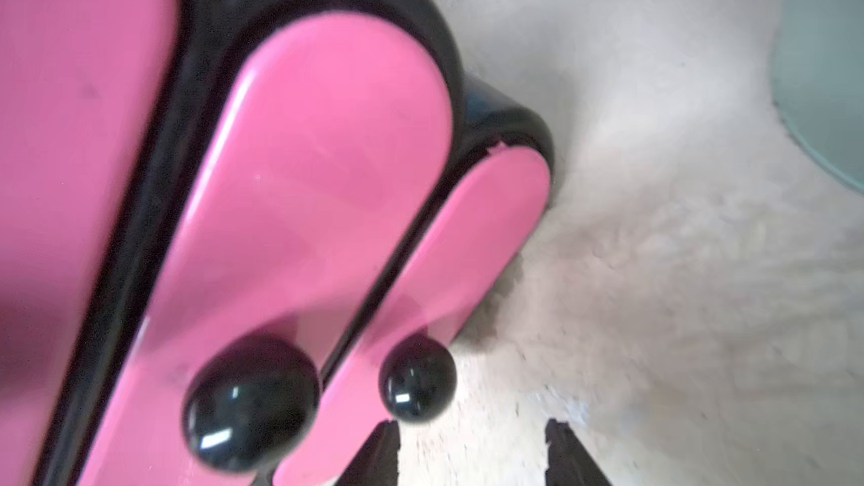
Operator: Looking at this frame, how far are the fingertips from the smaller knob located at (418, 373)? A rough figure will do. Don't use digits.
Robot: Thirty-two millimetres.
